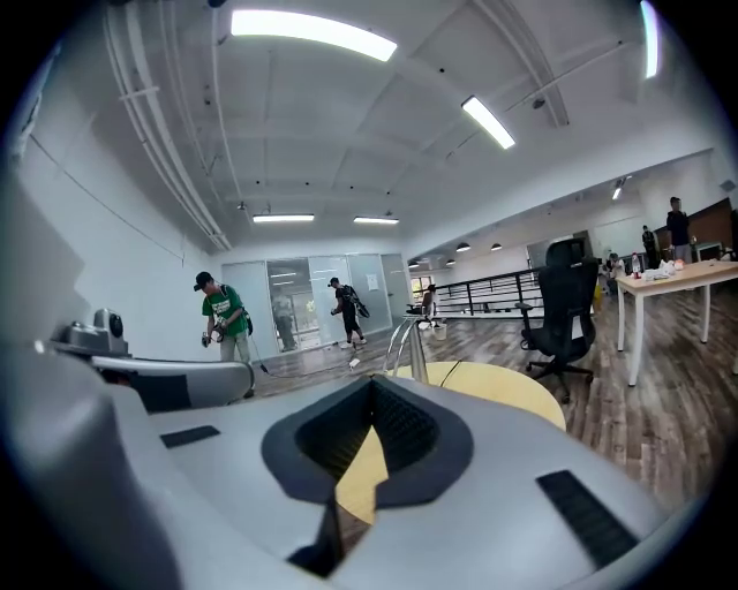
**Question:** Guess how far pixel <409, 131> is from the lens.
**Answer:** 2480 mm

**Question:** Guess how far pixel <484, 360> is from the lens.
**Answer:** 1867 mm

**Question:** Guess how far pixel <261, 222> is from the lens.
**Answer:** 4099 mm

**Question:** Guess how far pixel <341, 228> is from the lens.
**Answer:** 5096 mm

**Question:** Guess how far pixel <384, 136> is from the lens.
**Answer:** 2569 mm

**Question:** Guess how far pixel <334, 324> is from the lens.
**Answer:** 4652 mm

